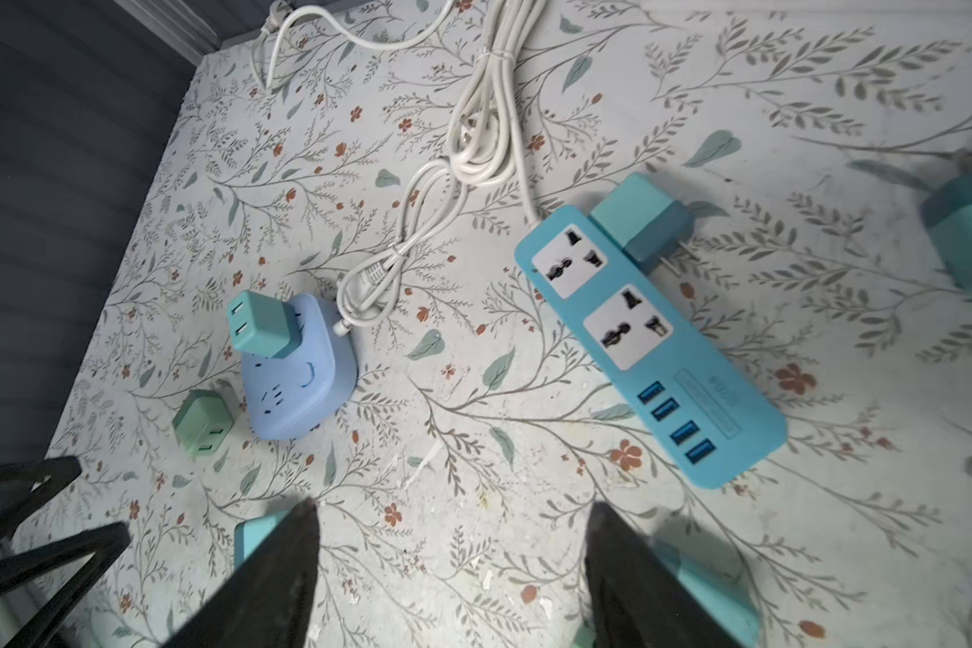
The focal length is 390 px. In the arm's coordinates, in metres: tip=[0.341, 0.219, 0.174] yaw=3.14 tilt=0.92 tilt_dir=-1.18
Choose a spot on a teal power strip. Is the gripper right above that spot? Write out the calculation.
Teal power strip: pixel (710, 418)
Where the gripper would land: (572, 483)
Gap right in the image ≈ 0.073 m
Gap up in the image ≈ 0.029 m
Image right, in the arm's axes = (cos(yaw), sin(yaw)) = (cos(3.14), sin(3.14)) = (-1.000, 0.002)
Image up, in the arm's axes = (-sin(yaw), cos(yaw)) = (-0.002, -1.000)
Move = gap right · image right + gap up · image up = 0.073 · (-1.000, 0.002) + 0.029 · (-0.002, -1.000) = (-0.073, -0.029) m
Goal = tip + move = (0.341, 0.219) + (-0.073, -0.029) = (0.268, 0.190) m
Distance to move = √((-0.073)² + (-0.029)²) = 0.079 m
Lined up (within 0.02 m)? 0.079 ≥ 0.02, so no
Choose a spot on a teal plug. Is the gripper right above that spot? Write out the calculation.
Teal plug: pixel (266, 334)
Where the gripper would land: (572, 483)
Gap right in the image ≈ -0.200 m
Gap up in the image ≈ 0.096 m
Image right, in the arm's axes = (cos(yaw), sin(yaw)) = (cos(3.14), sin(3.14)) = (-1.000, 0.002)
Image up, in the arm's axes = (-sin(yaw), cos(yaw)) = (-0.002, -1.000)
Move = gap right · image right + gap up · image up = -0.200 · (-1.000, 0.002) + 0.096 · (-0.002, -1.000) = (0.200, -0.096) m
Goal = tip + move = (0.341, 0.219) + (0.200, -0.096) = (0.541, 0.123) m
Distance to move = √(0.200² + (-0.096)²) = 0.222 m
Lined up (within 0.02 m)? 0.222 ≥ 0.02, so no
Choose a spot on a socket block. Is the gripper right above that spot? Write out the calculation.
Socket block: pixel (204, 421)
Where the gripper would land: (572, 483)
Gap right in the image ≈ -0.320 m
Gap up in the image ≈ 0.045 m
Image right, in the arm's axes = (cos(yaw), sin(yaw)) = (cos(3.14), sin(3.14)) = (-1.000, 0.002)
Image up, in the arm's axes = (-sin(yaw), cos(yaw)) = (-0.002, -1.000)
Move = gap right · image right + gap up · image up = -0.320 · (-1.000, 0.002) + 0.045 · (-0.002, -1.000) = (0.320, -0.046) m
Goal = tip + move = (0.341, 0.219) + (0.320, -0.046) = (0.661, 0.173) m
Distance to move = √(0.320² + (-0.046)²) = 0.323 m
Lined up (within 0.02 m)? 0.323 ≥ 0.02, so no
